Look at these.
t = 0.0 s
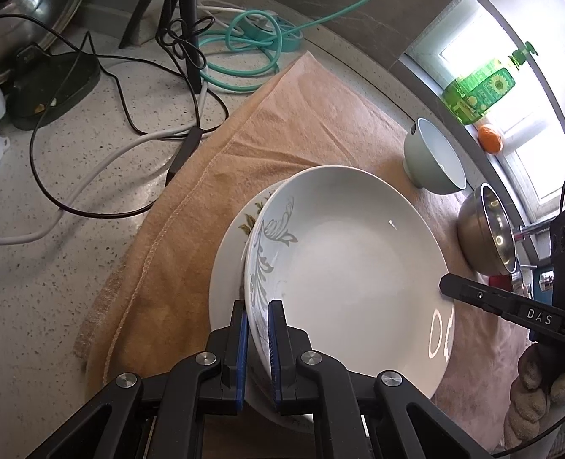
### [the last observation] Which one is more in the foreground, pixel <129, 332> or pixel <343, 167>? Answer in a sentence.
Pixel <129, 332> is closer.

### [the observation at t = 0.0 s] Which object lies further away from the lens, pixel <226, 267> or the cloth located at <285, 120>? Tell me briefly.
Looks like the cloth located at <285, 120>.

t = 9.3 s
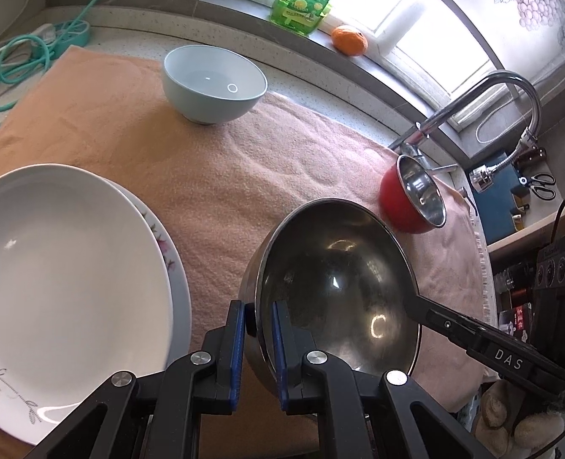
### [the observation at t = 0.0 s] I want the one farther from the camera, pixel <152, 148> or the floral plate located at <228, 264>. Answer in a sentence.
Pixel <152, 148>, it's more distant.

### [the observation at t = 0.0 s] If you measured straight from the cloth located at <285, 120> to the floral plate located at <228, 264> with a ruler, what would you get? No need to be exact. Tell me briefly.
Best guess: 0.17 meters.

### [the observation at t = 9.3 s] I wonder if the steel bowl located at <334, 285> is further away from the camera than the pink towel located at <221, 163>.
No

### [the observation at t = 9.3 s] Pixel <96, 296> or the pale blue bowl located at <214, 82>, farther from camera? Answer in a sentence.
The pale blue bowl located at <214, 82> is the farther one.

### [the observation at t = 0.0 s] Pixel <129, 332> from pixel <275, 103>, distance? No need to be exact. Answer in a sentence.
The distance is about 0.25 meters.

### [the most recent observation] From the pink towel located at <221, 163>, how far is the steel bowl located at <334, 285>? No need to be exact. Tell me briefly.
About 0.16 meters apart.

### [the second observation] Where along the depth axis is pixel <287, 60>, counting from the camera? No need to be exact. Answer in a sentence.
It's about 0.43 meters away.

